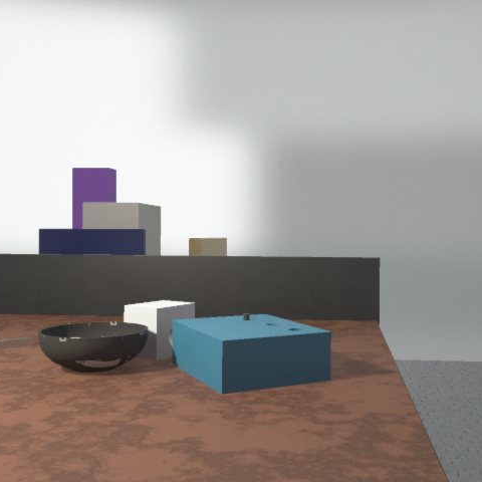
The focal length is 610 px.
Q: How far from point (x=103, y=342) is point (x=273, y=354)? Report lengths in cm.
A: Approximately 23.8cm.
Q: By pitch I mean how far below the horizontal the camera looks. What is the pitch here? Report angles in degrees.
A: Approximately 1°.
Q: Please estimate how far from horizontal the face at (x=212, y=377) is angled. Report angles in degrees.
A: Approximately 90°.
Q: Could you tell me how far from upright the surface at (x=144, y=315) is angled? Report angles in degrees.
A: Approximately 0°.
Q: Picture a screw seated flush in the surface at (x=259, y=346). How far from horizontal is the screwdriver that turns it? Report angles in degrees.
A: Approximately 0°.
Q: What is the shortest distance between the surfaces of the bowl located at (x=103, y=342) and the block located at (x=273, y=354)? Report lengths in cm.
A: Approximately 3.7cm.
